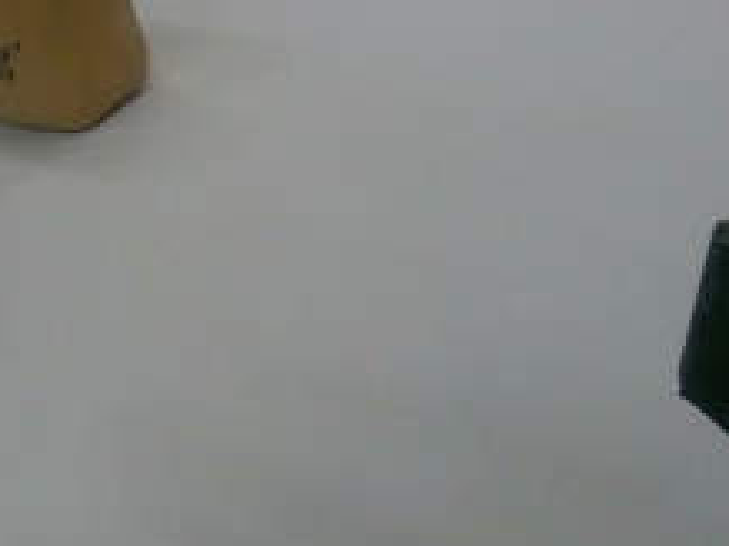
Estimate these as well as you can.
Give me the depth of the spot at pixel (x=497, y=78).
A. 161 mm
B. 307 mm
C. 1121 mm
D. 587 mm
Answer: B
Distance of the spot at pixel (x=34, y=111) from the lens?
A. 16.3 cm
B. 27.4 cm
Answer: B
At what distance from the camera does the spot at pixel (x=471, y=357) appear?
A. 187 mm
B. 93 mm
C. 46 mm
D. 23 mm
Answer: A
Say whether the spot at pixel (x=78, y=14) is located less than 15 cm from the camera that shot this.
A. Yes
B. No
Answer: B
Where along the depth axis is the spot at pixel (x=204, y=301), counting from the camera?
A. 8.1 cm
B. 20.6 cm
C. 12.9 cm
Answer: B
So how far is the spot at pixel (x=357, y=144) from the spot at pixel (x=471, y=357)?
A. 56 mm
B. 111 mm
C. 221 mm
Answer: B
